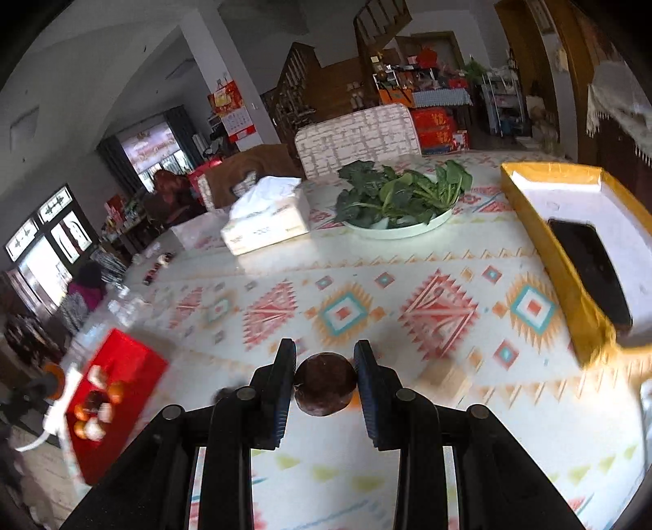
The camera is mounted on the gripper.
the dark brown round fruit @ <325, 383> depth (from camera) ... 0.3 feet
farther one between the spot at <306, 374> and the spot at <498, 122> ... the spot at <498, 122>
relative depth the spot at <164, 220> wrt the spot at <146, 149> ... -4.3 feet
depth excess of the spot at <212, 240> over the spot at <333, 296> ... 1.0 feet
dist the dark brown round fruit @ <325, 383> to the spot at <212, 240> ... 1.8 feet
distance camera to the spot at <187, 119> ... 17.1 feet
